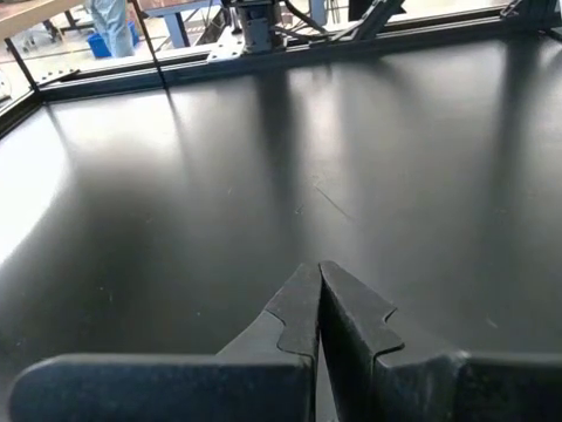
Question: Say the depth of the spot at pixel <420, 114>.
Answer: Around 0.363 m

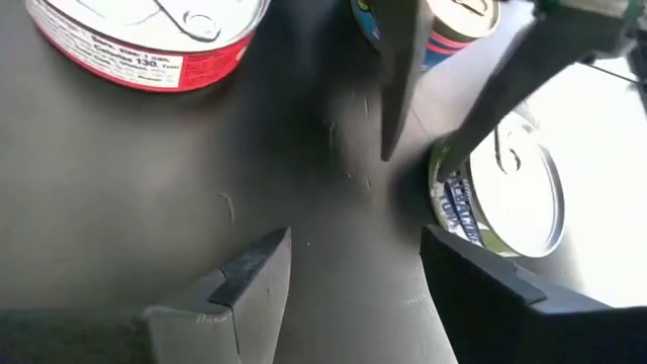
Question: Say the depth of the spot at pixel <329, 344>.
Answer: Around 0.144 m

